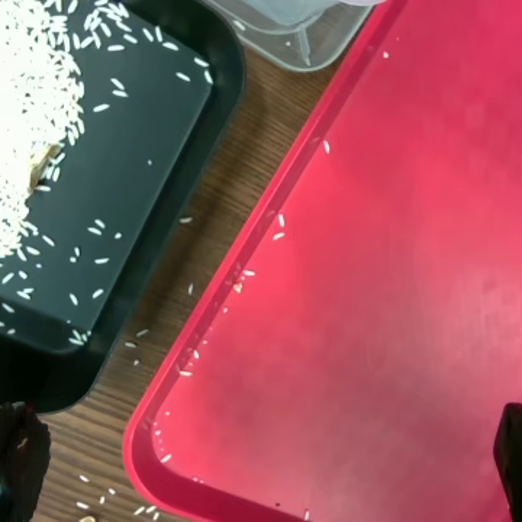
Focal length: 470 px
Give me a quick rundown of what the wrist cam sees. A dark tray with a heap of white rice-like grains is at the upper left, and a mostly empty red tray takes up the right side, both on a brown wood-grain surface. Loose grains are scattered on the table and along the red tray's left edge. Part of a clear plastic container shows at the top, and black gripper parts show at the lower left and right edges.
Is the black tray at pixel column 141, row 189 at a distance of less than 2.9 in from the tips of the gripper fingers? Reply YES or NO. NO.
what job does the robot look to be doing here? Probably moving rice-like grains between trays
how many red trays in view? Just one
